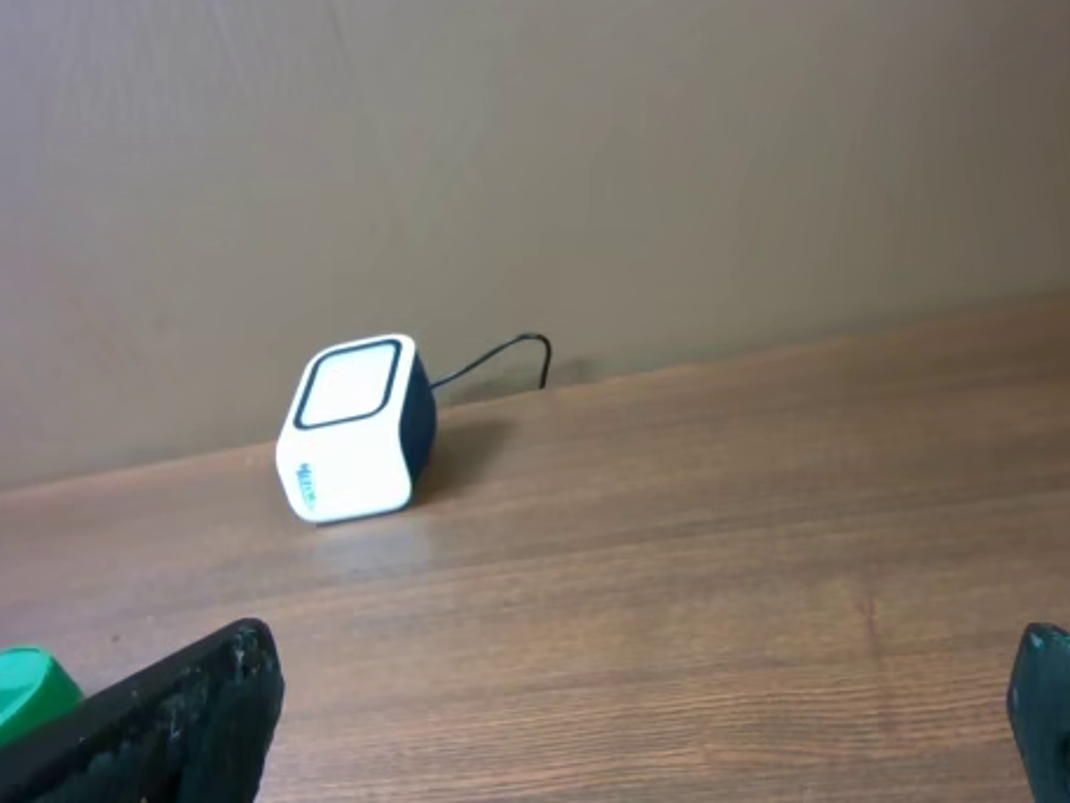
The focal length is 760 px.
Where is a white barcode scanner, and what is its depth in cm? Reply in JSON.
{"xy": [359, 427], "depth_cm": 50.6}
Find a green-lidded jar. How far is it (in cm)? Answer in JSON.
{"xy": [10, 689], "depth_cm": 29.4}
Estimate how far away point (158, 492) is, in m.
0.632
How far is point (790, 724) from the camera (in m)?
0.301
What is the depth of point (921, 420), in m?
0.479
